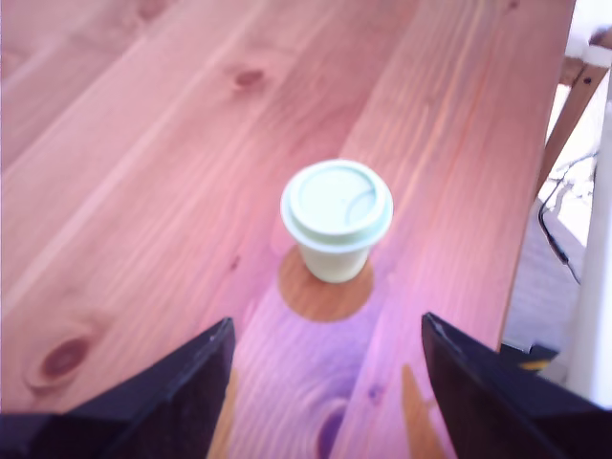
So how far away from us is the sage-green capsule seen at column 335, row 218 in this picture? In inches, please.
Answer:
5.4
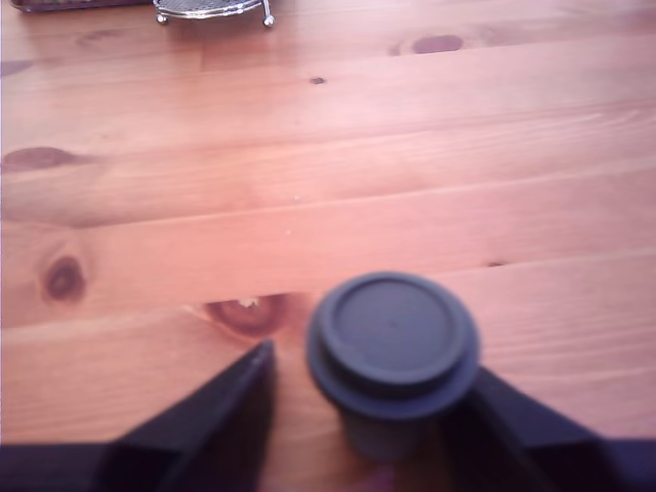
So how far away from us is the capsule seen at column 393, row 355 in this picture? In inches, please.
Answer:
3.4
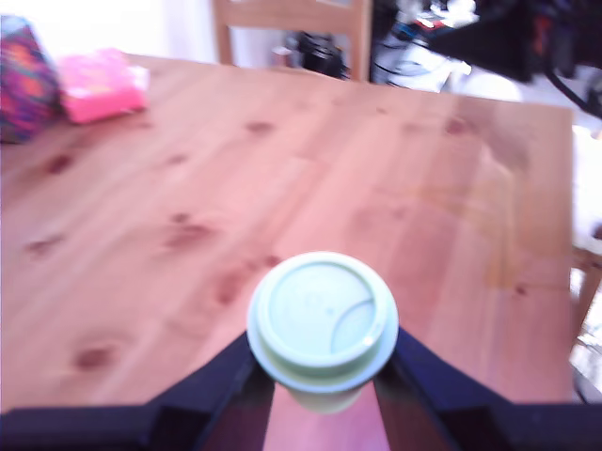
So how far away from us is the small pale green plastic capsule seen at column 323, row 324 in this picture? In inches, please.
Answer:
3.7
